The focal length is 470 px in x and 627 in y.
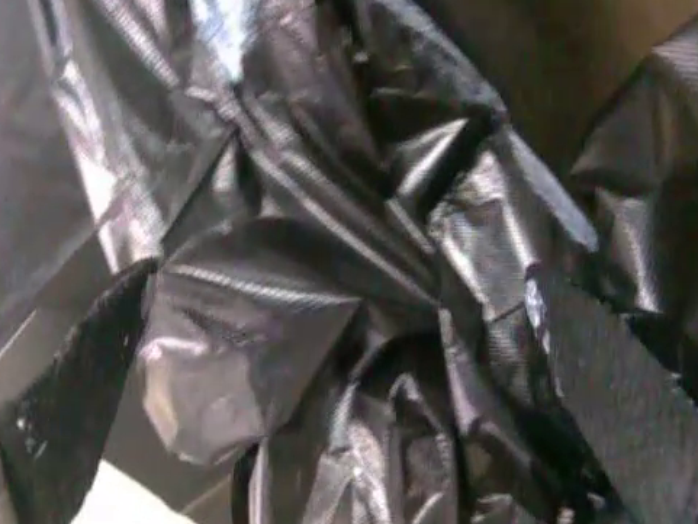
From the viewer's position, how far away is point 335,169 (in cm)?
13.4

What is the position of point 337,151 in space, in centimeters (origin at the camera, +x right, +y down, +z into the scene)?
(-0.3, -2.3, 13.3)

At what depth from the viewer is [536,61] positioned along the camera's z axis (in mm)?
203

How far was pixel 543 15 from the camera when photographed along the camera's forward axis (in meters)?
0.199

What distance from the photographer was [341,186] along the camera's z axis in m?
0.134

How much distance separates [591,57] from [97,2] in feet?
0.628

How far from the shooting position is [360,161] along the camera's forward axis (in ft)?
0.438

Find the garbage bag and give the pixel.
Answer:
[318,346]

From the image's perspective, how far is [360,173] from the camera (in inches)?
5.27

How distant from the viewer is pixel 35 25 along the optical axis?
14.0 centimetres

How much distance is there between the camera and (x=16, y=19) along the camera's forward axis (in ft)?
0.459

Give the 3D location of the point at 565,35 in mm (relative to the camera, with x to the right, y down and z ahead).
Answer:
(89, -70, 204)
